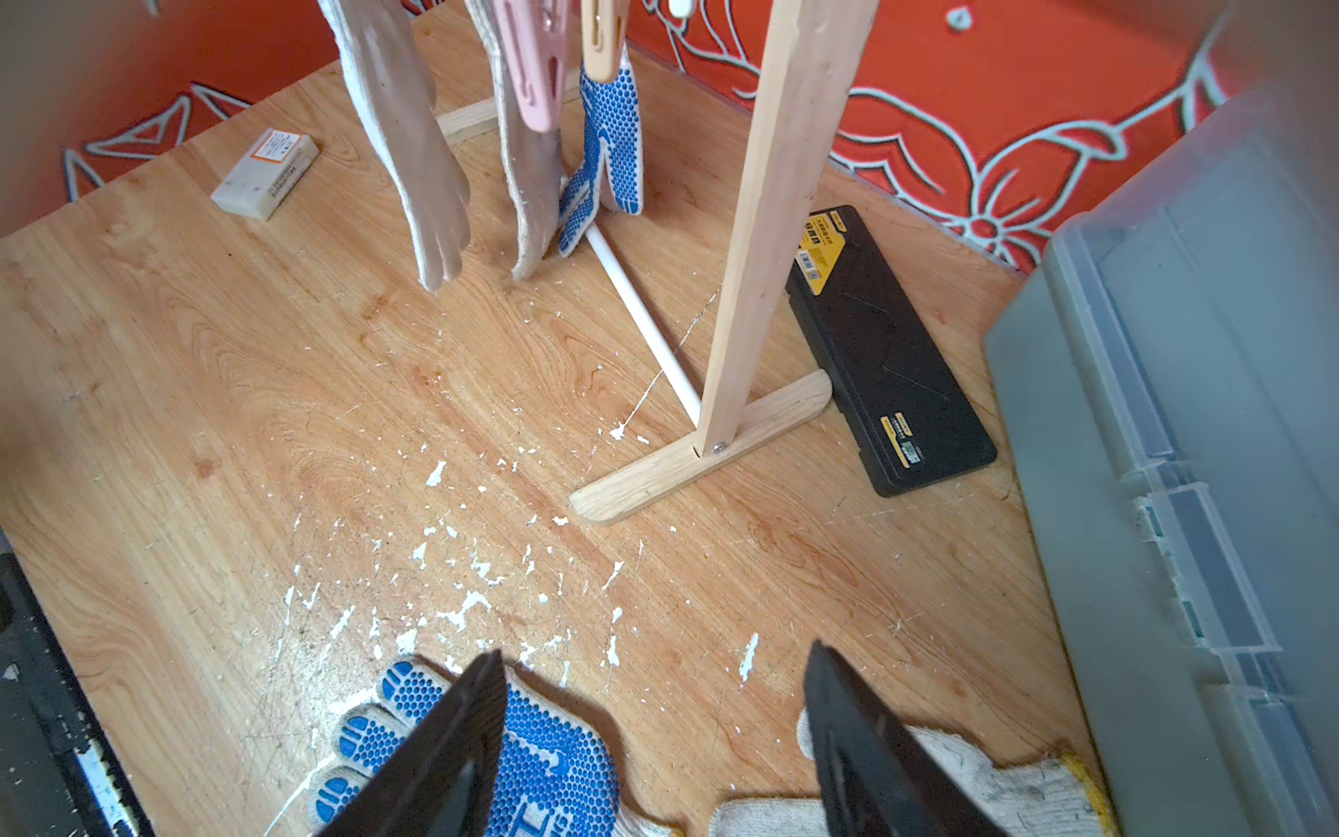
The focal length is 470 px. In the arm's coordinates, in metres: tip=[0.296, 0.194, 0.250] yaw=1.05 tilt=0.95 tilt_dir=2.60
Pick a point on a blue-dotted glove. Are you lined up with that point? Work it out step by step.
Blue-dotted glove: pixel (535, 768)
Spot straight below the gripper: (648, 672)
Error right in the picture ≈ -0.066 m
Error up in the picture ≈ -0.047 m
Picture right, in the arm's axes = (cos(yaw), sin(yaw)) = (cos(1.05), sin(1.05)) = (0.498, 0.867)
Picture up, in the arm's axes = (-sin(yaw), cos(yaw)) = (-0.867, 0.498)
Move = error right × picture right + error up × picture up = -0.066 × (0.498, 0.867) + (-0.047) × (-0.867, 0.498) = (0.008, -0.081) m
Goal = tip + move = (0.296, 0.194) + (0.008, -0.081) = (0.304, 0.113) m
Length of the move = √(0.008² + (-0.081)²) = 0.081 m
Lined up (within 0.02 m)? 0.081 ≥ 0.02, so no
